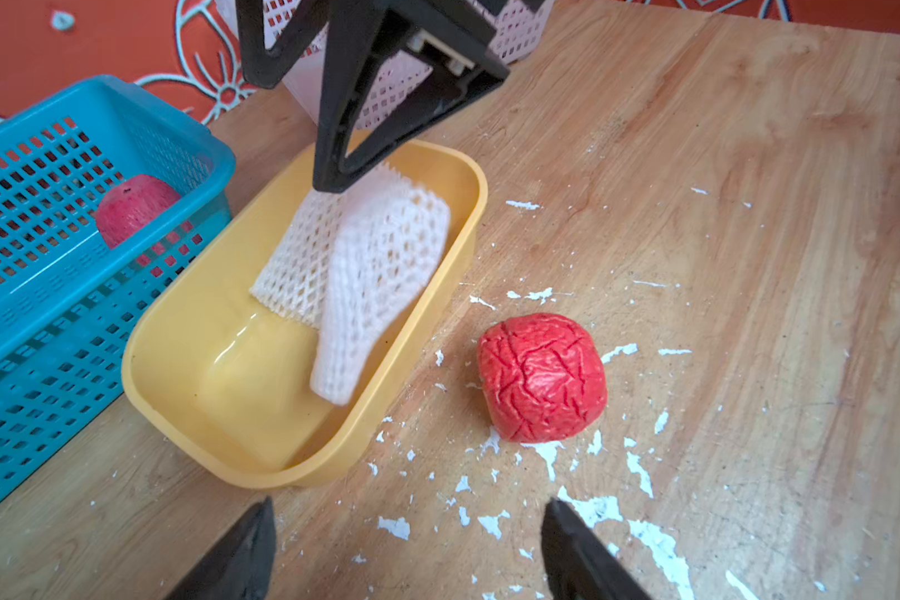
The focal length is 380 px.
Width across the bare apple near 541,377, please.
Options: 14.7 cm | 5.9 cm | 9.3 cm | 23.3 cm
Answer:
5.9 cm
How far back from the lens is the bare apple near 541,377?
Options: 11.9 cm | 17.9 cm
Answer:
17.9 cm
